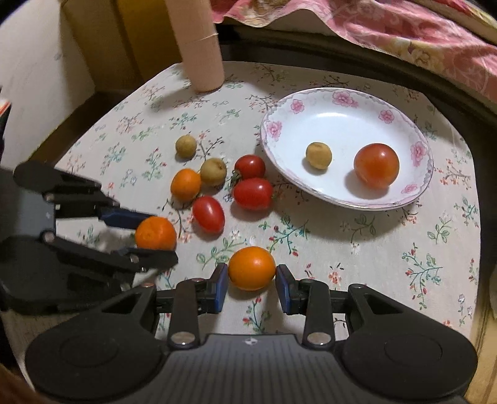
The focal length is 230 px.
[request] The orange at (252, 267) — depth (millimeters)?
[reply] 140 mm
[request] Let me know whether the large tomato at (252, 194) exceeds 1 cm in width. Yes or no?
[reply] yes
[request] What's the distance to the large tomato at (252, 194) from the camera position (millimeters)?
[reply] 190 mm
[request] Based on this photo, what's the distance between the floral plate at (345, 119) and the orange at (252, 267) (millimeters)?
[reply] 214 mm
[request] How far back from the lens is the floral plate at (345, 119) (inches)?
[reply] 9.7 in
